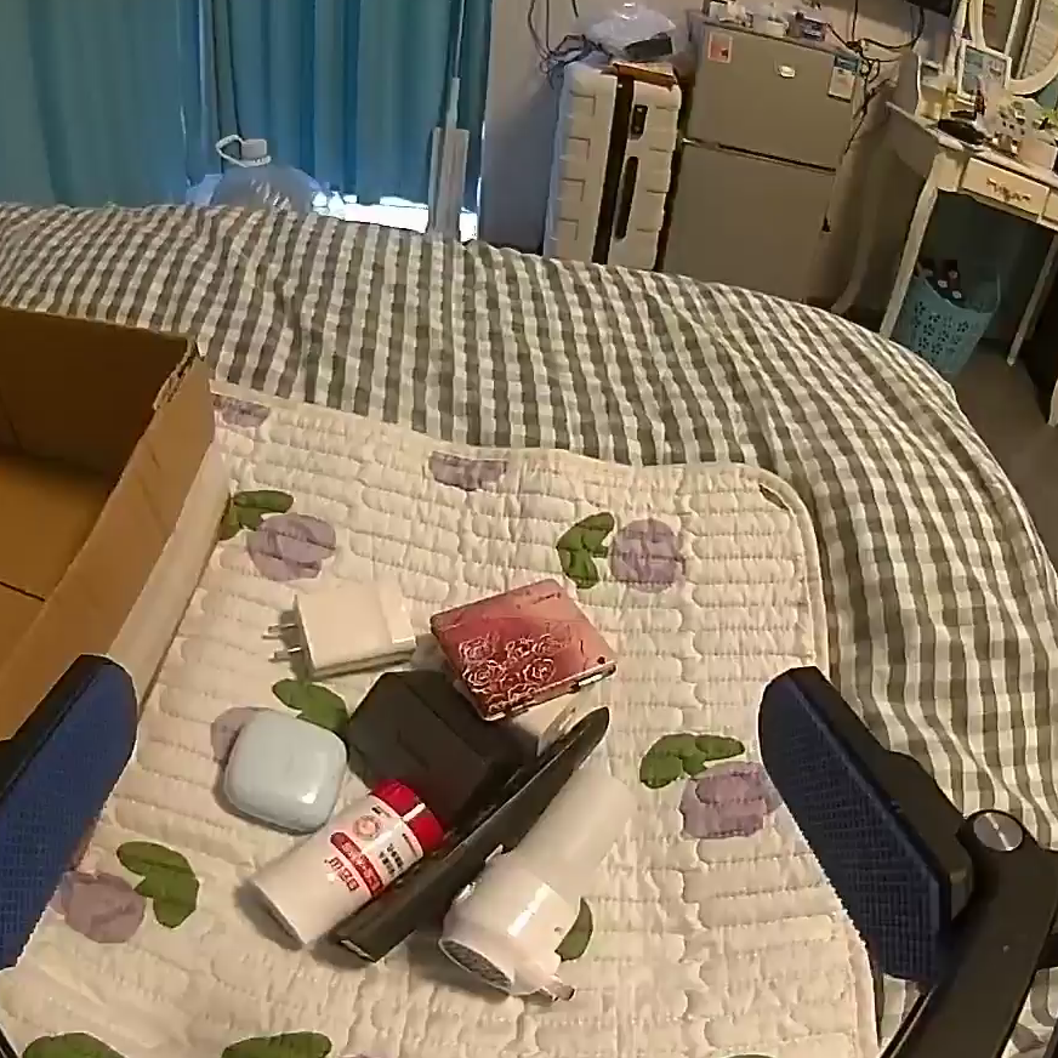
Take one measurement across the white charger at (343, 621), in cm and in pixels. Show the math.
Actual size ≈ 4.4 cm
Opposite edges: (337, 582), (351, 671)
Size in the image = √((351 − 337)² + (671 − 582)²) = 90 px
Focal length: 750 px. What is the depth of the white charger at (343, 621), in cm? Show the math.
Depth = focal length × actual size / size in the image = 750 × 4.4 / 90 = 36.7 cm
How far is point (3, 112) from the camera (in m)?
1.283
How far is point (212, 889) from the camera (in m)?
0.253
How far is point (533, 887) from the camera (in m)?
0.241
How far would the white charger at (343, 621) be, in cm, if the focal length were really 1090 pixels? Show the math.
Depth = focal length × actual size / size in the image = 1090 × 4.4 / 90 = 53.3 cm
